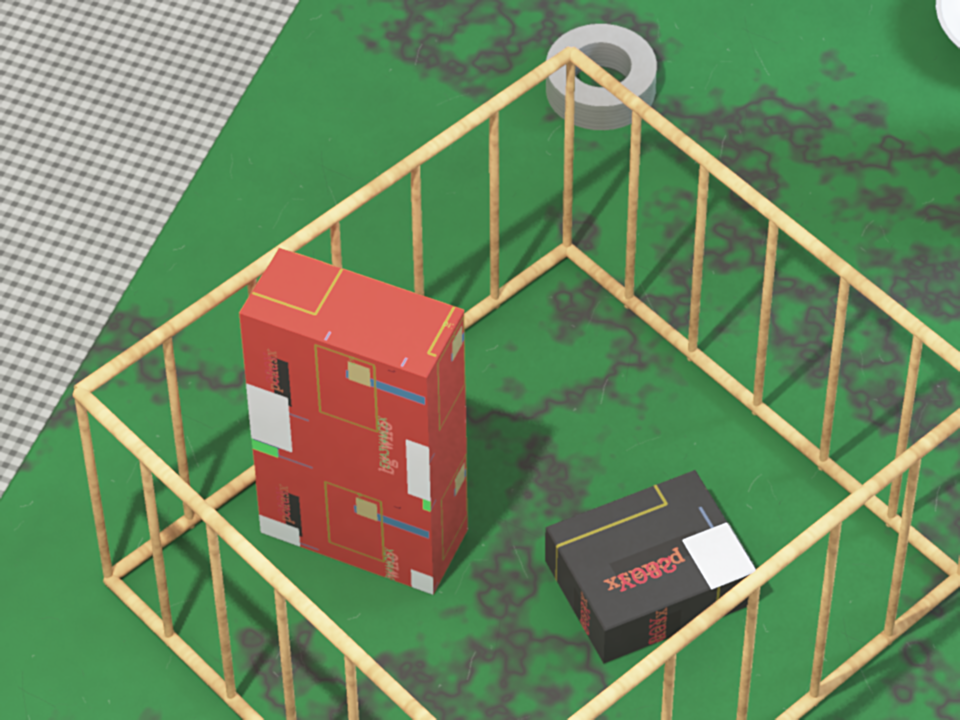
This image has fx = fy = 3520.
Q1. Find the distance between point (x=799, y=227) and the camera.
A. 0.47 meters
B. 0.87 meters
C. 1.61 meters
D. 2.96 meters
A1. C

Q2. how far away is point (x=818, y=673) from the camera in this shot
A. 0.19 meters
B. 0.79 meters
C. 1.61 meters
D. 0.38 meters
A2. C

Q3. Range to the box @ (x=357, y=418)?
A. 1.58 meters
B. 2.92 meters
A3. A

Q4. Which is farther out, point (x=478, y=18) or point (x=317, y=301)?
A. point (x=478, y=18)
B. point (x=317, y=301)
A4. A

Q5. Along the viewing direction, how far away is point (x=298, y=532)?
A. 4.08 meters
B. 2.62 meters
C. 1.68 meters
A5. C

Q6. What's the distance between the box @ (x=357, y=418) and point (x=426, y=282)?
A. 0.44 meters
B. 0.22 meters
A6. B

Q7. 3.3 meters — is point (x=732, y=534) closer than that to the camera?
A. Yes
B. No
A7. A

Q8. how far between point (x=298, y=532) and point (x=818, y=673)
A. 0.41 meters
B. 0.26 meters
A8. B

